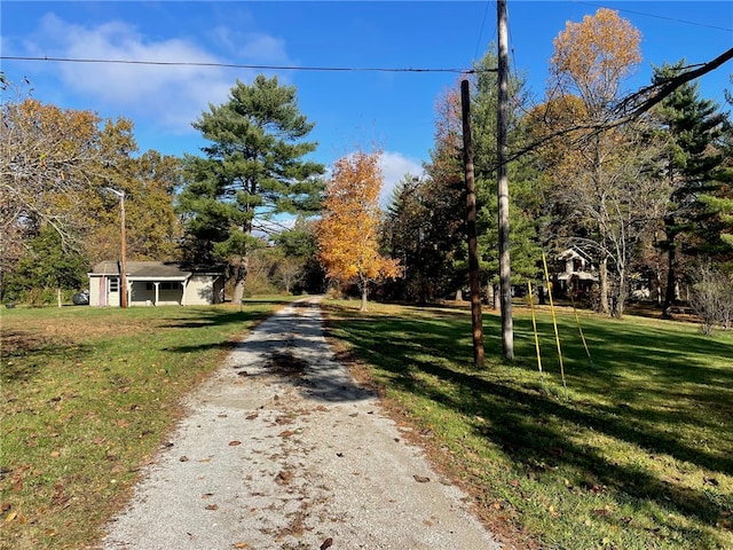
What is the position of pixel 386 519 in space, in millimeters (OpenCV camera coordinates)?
(153, 1861, 3500)

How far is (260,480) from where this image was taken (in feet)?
13.5

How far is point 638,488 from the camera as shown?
4.24 m

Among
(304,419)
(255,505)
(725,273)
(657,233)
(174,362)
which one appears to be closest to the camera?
(255,505)

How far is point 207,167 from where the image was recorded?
28.7m

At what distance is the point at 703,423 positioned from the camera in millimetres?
6230

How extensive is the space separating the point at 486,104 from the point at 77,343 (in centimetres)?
2288

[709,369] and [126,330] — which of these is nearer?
[709,369]

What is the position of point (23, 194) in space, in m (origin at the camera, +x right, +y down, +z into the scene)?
(-4.21, -0.99, 5.65)

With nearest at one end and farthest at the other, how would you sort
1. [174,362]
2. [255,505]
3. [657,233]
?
[255,505] → [174,362] → [657,233]

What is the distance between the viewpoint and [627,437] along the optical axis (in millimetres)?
5617

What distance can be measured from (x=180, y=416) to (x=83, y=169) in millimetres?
3444

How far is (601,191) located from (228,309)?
69.6ft

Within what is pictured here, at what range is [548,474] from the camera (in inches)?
174

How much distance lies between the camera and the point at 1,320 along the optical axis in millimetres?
18562

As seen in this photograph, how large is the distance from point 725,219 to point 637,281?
82.2 feet

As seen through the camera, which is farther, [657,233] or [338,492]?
[657,233]

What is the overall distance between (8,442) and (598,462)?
6.17m

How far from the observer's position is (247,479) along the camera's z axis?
163 inches

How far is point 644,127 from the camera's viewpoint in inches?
784

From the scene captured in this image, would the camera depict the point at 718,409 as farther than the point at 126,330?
No

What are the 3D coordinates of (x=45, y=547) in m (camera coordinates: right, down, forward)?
(-2.11, 1.79, 3.02)

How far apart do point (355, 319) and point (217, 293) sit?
19.0 m
